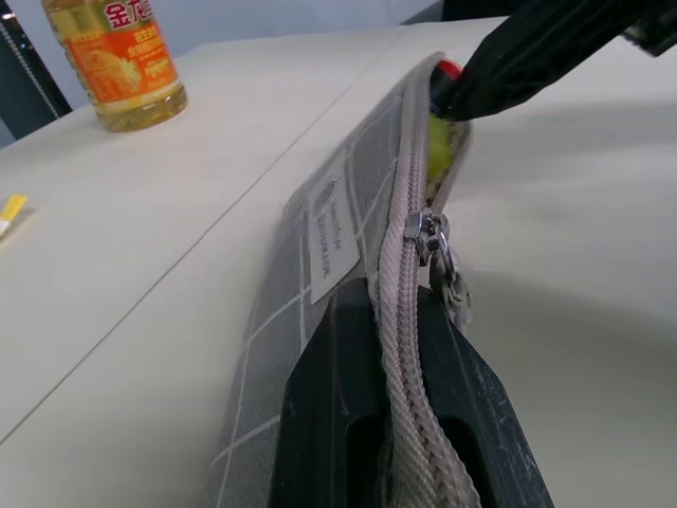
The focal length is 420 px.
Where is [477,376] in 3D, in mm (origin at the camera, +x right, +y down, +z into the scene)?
(21, 18, 63)

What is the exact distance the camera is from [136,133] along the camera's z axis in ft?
1.488

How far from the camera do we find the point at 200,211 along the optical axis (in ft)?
0.982

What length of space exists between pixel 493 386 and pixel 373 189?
0.232ft

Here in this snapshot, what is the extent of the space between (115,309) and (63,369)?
0.040 m

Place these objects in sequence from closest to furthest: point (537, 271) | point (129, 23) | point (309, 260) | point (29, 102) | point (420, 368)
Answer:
1. point (420, 368)
2. point (309, 260)
3. point (537, 271)
4. point (129, 23)
5. point (29, 102)

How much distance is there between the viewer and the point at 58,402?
18.9 cm

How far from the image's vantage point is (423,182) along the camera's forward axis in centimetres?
9.7

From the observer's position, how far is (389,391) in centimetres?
6.1

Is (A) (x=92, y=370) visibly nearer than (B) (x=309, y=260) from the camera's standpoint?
No

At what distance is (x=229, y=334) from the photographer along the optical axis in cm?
20.0

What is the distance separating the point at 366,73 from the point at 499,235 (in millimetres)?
325

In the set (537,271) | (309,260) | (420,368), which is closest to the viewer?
(420,368)

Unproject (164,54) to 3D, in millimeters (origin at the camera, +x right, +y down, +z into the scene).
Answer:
(-191, -224, 458)

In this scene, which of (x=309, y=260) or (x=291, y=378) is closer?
(x=291, y=378)

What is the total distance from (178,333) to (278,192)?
0.425 feet

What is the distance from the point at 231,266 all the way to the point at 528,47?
179 mm

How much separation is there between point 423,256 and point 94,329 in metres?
0.208

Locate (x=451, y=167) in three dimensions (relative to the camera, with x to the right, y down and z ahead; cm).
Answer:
(3.5, -2.8, 13.1)

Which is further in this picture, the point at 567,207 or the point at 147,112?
the point at 147,112

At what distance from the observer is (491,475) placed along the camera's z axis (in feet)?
0.174

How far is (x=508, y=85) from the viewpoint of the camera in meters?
0.150

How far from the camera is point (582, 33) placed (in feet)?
0.452
